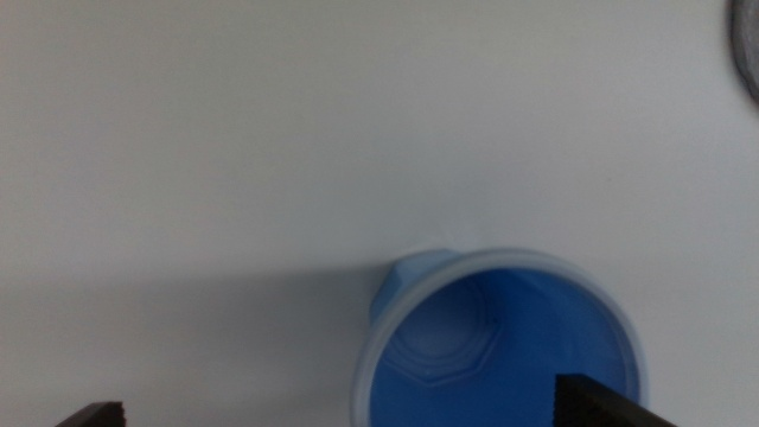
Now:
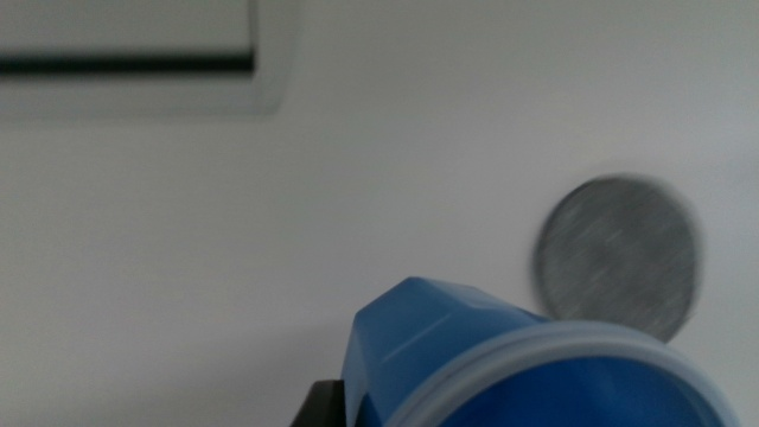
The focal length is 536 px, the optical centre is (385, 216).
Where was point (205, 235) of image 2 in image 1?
out of view
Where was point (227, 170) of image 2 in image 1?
out of view
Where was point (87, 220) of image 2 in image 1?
out of view
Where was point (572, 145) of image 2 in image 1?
out of view
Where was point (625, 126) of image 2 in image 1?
out of view
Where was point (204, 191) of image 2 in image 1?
out of view
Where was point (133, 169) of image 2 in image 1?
out of view
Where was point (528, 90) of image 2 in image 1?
out of view
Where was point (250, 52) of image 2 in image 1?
out of view
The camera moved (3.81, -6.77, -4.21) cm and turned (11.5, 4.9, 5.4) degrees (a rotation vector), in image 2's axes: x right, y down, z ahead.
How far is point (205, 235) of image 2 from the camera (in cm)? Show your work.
In image 1: out of view, so can't triangulate
Depth: about 22.2 cm
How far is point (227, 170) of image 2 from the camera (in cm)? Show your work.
In image 1: out of view, so can't triangulate
Depth: about 22.5 cm
